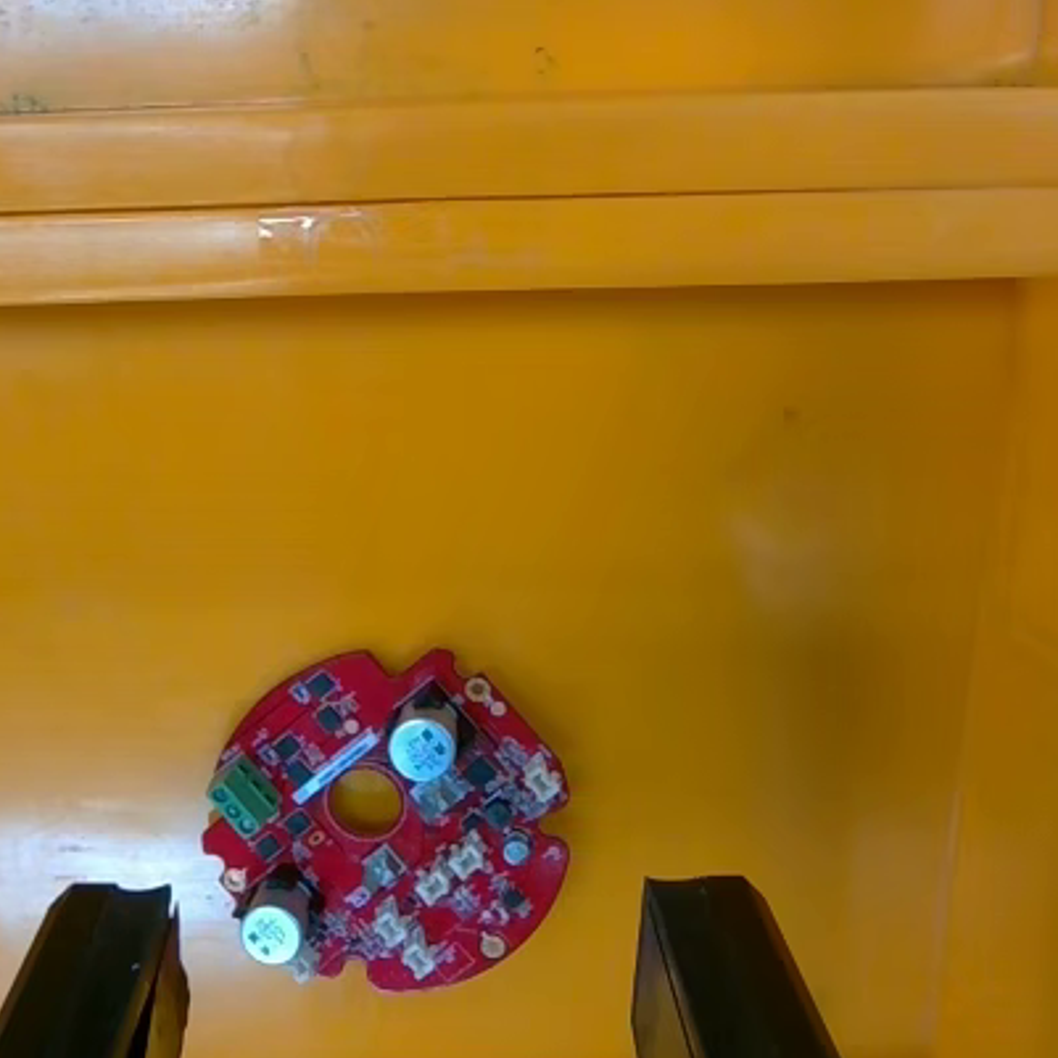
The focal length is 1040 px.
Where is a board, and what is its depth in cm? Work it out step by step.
Location: (386, 816)
Edge pixels: (265, 701), (515, 951)
Apparent size = √((515 − 265)² + (951 − 701)²) = 354 px
Actual size ≈ 9.1 cm
Depth = focal length × actual size ÷ apparent size = 1040 × 9.1 ÷ 354 = 26.7 cm
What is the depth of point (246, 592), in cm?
25.7
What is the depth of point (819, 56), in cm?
22.6
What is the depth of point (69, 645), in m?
0.261
